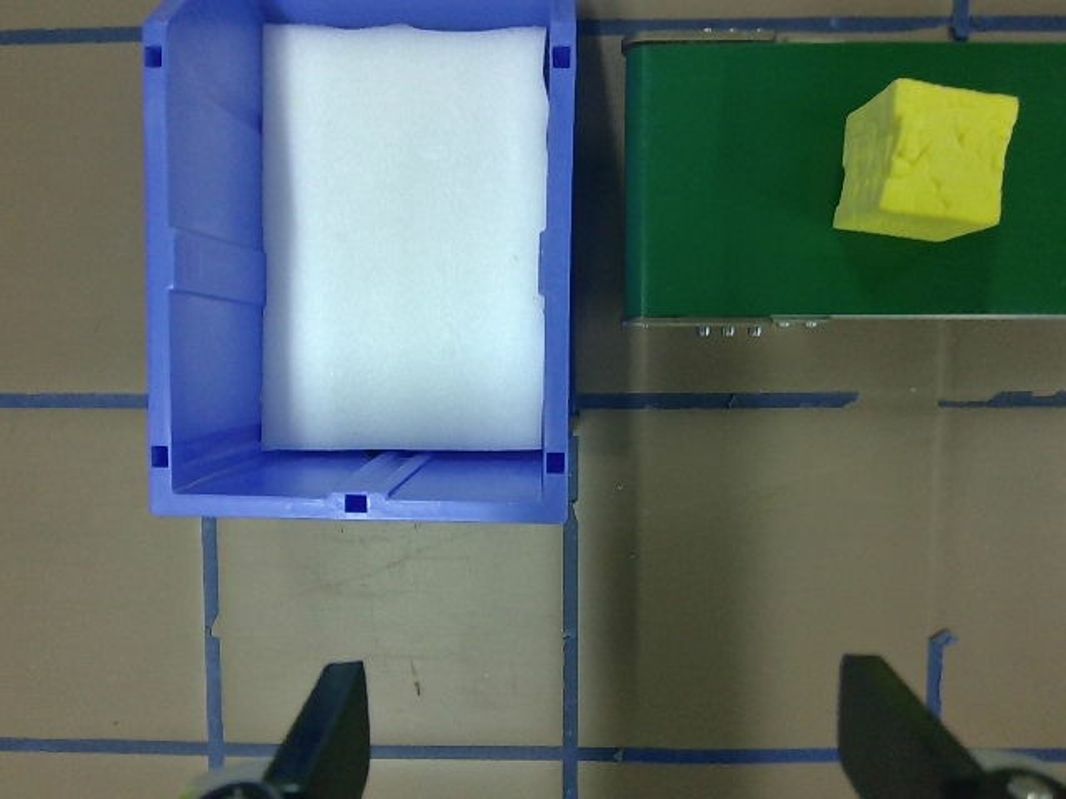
After turning this image a quarter turn clockwise, is the yellow foam block @ (x=926, y=142) below or above the green conveyor @ (x=735, y=125)? -> Below.
If you stood facing the lens, would the green conveyor @ (x=735, y=125) be on your right compared to the yellow foam block @ (x=926, y=142)? -> Yes.
